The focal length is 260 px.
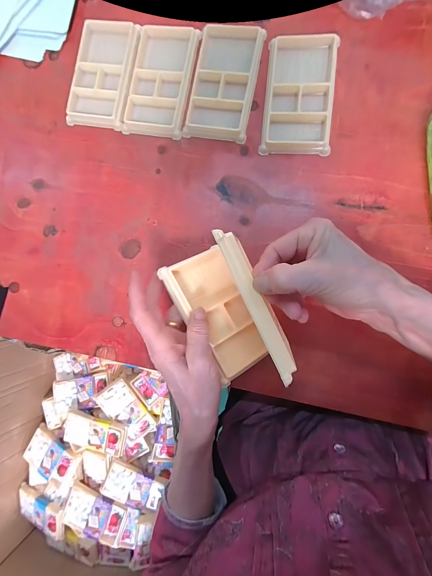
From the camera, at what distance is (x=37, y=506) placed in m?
0.574

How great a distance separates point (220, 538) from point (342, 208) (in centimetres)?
35.7

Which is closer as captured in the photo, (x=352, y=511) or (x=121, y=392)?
(x=352, y=511)

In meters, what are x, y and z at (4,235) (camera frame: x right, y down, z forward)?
(-0.294, -0.073, 0.357)

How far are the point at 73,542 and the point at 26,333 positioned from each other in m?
0.559

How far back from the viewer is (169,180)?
0.327 metres

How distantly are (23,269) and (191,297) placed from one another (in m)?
0.249

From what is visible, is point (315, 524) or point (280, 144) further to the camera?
point (280, 144)

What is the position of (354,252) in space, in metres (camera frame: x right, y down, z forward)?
(0.100, -0.026, 0.187)

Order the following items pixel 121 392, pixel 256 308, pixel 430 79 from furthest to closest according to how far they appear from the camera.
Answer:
pixel 121 392 → pixel 430 79 → pixel 256 308

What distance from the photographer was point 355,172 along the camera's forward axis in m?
0.294

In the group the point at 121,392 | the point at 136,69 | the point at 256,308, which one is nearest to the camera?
the point at 256,308

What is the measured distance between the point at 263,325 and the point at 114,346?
209 mm

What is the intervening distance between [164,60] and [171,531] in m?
0.559

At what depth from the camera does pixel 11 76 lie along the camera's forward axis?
1.203ft

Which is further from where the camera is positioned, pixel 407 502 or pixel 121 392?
pixel 121 392

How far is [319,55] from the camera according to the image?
11.97 inches

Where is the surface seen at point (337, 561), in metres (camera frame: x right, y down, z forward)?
(0.101, 0.227, 0.213)

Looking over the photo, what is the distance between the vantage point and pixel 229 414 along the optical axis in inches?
16.76

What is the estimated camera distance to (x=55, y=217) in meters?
0.349

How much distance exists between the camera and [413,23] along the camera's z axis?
0.964ft

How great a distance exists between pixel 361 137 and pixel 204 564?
0.452 metres

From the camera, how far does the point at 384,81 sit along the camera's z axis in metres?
0.296
